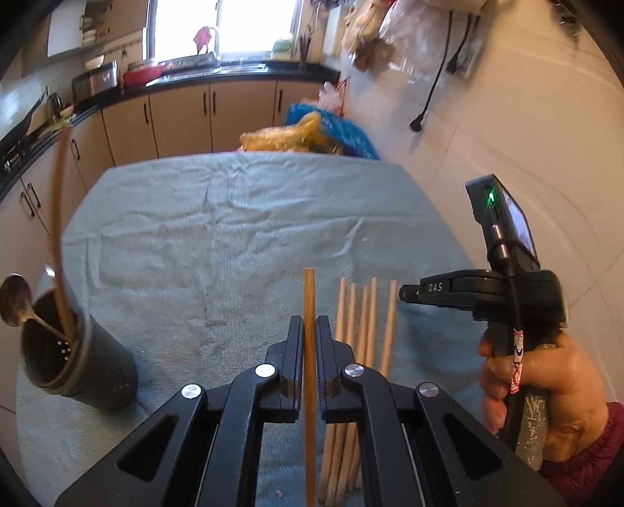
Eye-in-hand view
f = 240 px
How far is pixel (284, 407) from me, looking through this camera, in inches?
It's roughly 2.6 inches from the lens.

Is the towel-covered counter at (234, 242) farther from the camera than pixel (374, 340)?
Yep

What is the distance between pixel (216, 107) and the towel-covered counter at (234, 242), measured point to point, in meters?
roughly 1.201 meters

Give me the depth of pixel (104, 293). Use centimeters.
Roughly 21.0 centimeters from the viewpoint.

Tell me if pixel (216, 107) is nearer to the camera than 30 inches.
Nope

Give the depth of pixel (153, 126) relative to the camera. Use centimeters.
Maybe 102.0 centimeters.

